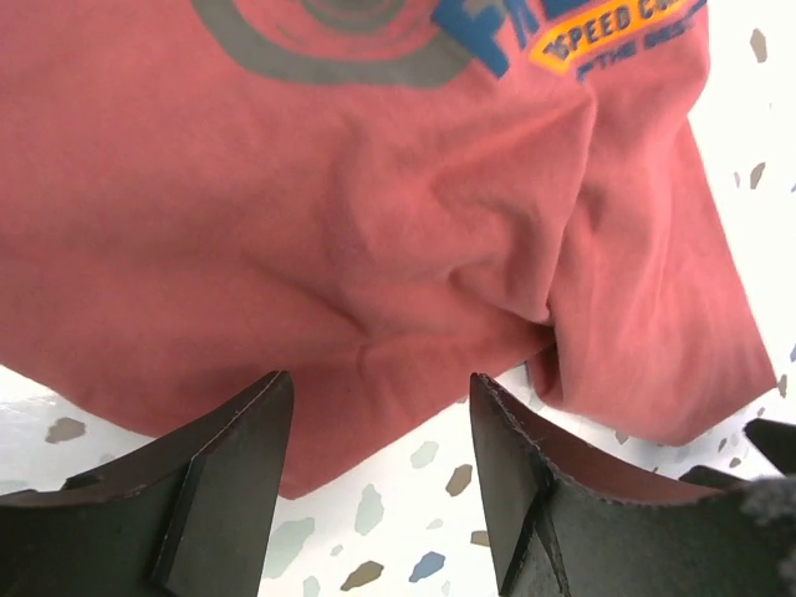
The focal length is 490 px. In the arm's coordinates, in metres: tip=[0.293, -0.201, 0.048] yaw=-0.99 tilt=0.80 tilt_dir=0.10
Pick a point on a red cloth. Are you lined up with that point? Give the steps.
Red cloth: pixel (217, 223)
Going straight down, the gripper lands at: (340, 355)
Gap right in the picture ≈ -0.042 m
Gap up in the picture ≈ 0.048 m
Picture right, in the arm's axes = (cos(yaw), sin(yaw)) = (cos(-0.99), sin(-0.99)) = (0.549, -0.836)
Picture up, in the arm's axes = (-sin(yaw), cos(yaw)) = (0.836, 0.549)
Move = gap right · picture right + gap up · picture up = -0.042 · (0.549, -0.836) + 0.048 · (0.836, 0.549) = (0.017, 0.061) m
Goal = tip + move = (0.293, -0.201) + (0.017, 0.061) = (0.310, -0.140) m
Distance to move = √(0.017² + 0.061²) = 0.063 m
Lined up (within 0.02 m)? 0.063 ≥ 0.02, so no
